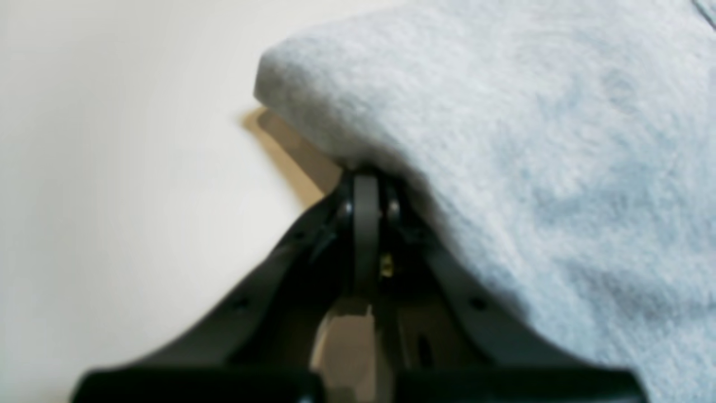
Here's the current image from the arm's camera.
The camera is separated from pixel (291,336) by 7 centimetres.
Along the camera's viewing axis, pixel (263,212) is 14 centimetres out.
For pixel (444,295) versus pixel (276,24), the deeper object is pixel (276,24).
